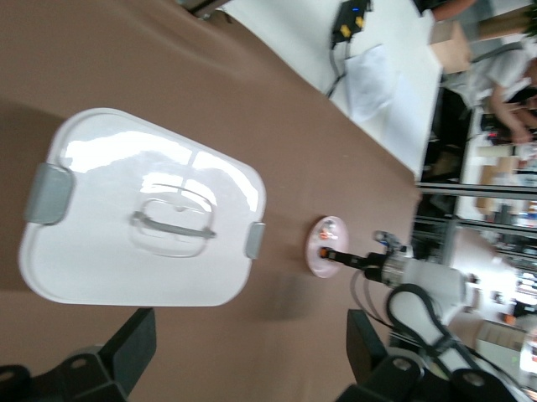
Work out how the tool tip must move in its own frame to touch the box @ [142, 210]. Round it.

Go 16 cm left, 3 cm up and 26 cm forward.

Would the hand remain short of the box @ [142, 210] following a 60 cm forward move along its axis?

No

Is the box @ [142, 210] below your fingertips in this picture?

No.

